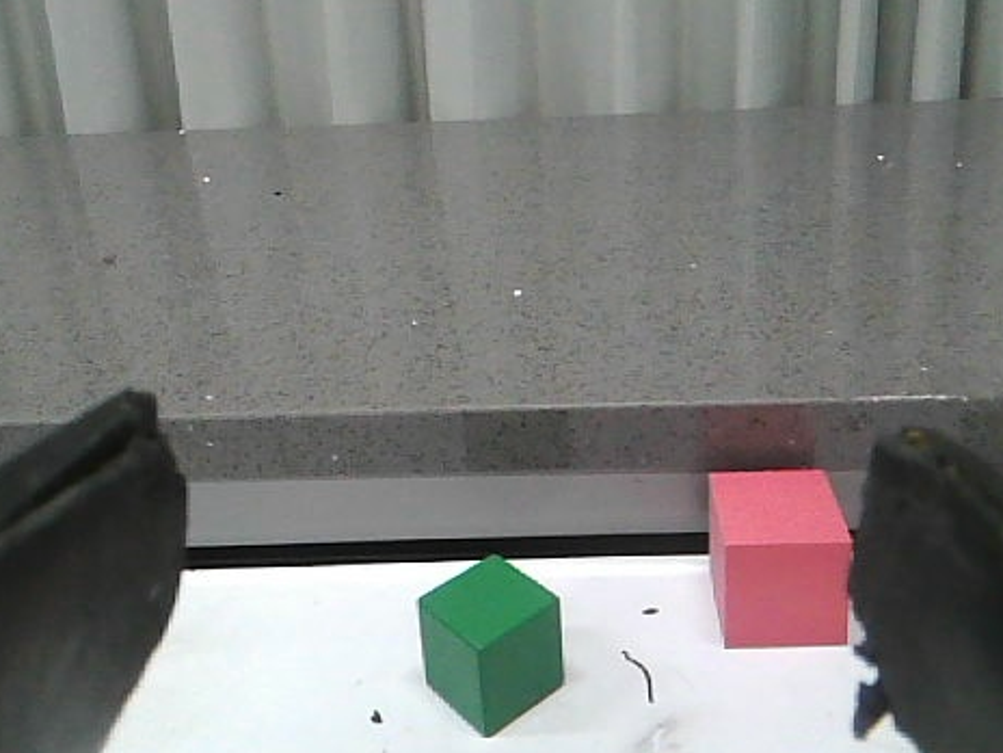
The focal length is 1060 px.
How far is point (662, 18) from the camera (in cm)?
114.1
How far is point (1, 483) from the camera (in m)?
0.081
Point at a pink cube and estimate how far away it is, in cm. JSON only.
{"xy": [781, 537], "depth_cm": 50.3}
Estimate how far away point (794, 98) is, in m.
1.181
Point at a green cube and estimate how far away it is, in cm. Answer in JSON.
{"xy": [491, 626], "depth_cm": 47.2}
